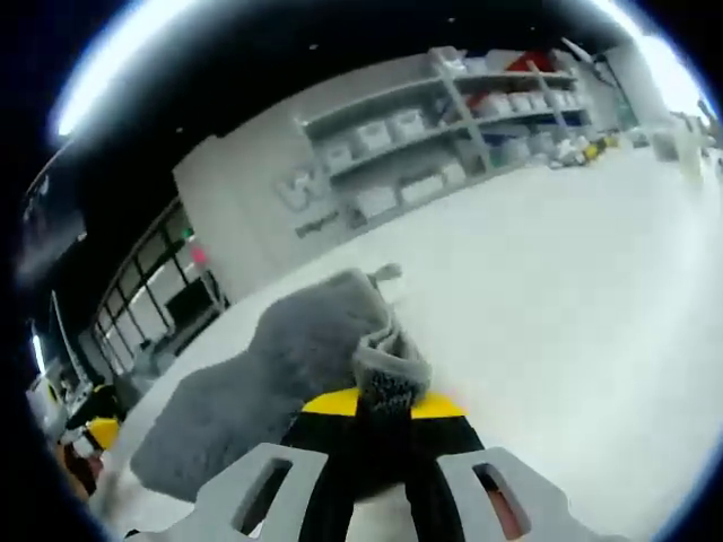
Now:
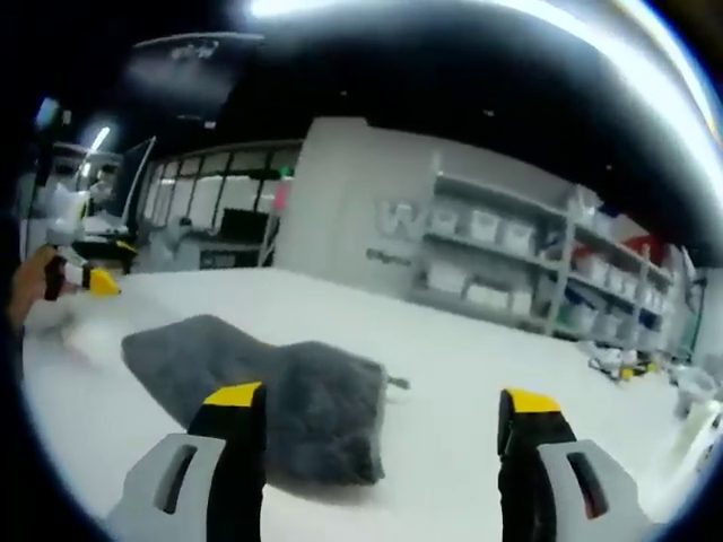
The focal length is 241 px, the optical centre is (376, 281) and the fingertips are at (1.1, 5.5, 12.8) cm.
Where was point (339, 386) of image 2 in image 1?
[320, 318]
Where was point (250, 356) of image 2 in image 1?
[229, 375]
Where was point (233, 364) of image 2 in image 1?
[216, 396]
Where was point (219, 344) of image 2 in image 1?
[201, 390]
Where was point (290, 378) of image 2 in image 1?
[272, 357]
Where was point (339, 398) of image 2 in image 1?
[327, 328]
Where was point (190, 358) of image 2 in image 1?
[175, 428]
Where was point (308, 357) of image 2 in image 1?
[275, 320]
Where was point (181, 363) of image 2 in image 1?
[174, 437]
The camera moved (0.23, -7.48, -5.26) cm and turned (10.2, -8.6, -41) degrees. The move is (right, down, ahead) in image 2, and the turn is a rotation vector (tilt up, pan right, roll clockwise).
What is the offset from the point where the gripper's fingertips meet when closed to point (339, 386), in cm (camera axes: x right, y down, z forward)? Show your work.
Same point in image 1: (320, 318)
Lens distortion: too large to triangulate
Depth ≈ 22.0 cm
Right of the camera ≈ -3.7 cm
Down from the camera ≈ 10.5 cm
Offset = (right, down, depth) − fingertips = (-3.7, 10.5, 22.0) − (1.1, 5.5, 12.8) = (-4.8, 5.0, 9.2) cm
If I closed now, would that point be between the fingertips? no
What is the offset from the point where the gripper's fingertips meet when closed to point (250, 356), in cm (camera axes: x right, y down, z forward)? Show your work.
Same point in image 1: (229, 375)
Lens distortion: too large to triangulate
Depth ≈ 25.6 cm
Right of the camera ≈ -15.6 cm
Down from the camera ≈ 9.2 cm
Offset = (right, down, depth) − fingertips = (-15.6, 9.2, 25.6) − (1.1, 5.5, 12.8) = (-16.7, 3.7, 12.8) cm
If I closed now, would that point be between the fingertips? no
